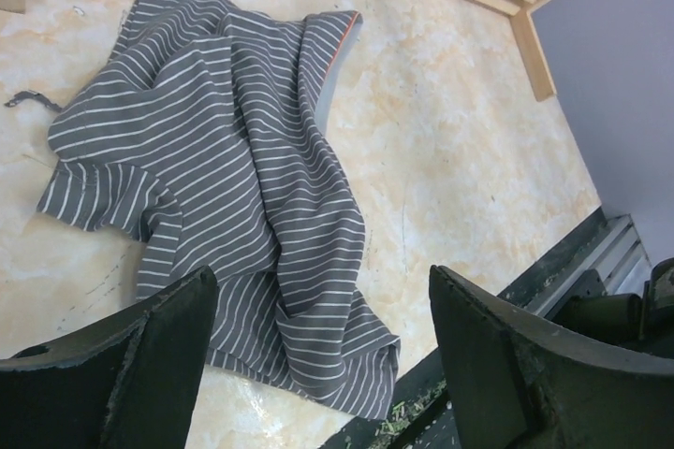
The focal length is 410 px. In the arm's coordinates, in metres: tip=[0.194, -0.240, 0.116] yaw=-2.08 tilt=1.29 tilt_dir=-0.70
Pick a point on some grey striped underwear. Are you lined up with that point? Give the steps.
Grey striped underwear: pixel (197, 166)
Going straight down, the gripper lands at: (228, 310)
Error right in the picture ≈ -0.031 m
Error up in the picture ≈ 0.071 m
Picture right, in the arm's axes = (cos(yaw), sin(yaw)) = (cos(-2.08), sin(-2.08)) = (-0.487, -0.873)
Picture up, in the arm's axes = (-sin(yaw), cos(yaw)) = (0.873, -0.487)
Move = error right * picture right + error up * picture up = -0.031 * (-0.487, -0.873) + 0.071 * (0.873, -0.487) = (0.077, -0.008) m
Goal = tip + move = (0.194, -0.240) + (0.077, -0.008) = (0.271, -0.248) m
Length of the move = sqrt(0.077^2 + (-0.008)^2) = 0.077 m
Lined up (within 0.02 m)? 0.077 >= 0.02, so no
